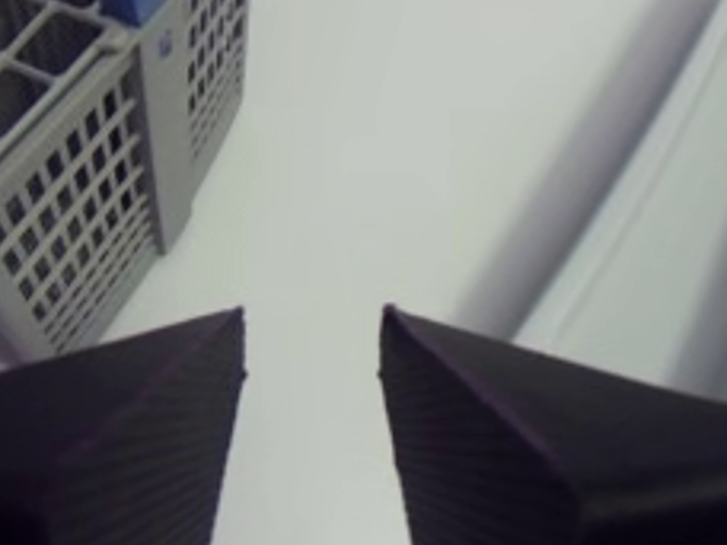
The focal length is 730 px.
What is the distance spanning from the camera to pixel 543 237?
0.939 ft

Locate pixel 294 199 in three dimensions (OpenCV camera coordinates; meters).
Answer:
(-0.026, -0.028, 0.277)

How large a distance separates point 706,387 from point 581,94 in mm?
150

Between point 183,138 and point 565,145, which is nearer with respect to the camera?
point 183,138

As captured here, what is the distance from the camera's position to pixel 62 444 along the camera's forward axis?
5.0cm

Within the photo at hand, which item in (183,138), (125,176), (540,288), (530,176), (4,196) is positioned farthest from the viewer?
(530,176)

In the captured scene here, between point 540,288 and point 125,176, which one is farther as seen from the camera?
point 540,288

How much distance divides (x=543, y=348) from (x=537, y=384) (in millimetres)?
163

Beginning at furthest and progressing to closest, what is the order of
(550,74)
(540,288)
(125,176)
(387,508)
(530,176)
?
(550,74)
(530,176)
(540,288)
(387,508)
(125,176)

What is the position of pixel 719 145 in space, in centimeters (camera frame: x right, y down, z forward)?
(17.6, -5.6, 32.5)

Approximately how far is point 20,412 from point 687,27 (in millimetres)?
402

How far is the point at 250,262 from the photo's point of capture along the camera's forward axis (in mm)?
262

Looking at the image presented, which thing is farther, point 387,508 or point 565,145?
point 565,145

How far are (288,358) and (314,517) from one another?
0.184 ft

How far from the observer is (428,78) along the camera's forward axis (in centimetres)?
31.4

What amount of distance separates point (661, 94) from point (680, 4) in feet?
0.272

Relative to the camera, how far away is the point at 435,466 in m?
0.083

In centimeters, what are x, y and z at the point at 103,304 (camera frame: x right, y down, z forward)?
(-8.3, 1.2, 22.4)

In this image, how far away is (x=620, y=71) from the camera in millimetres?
338

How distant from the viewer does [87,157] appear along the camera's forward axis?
0.161 m

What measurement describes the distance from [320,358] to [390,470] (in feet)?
0.150

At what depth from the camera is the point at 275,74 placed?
0.302 m

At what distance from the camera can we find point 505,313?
26.9 centimetres
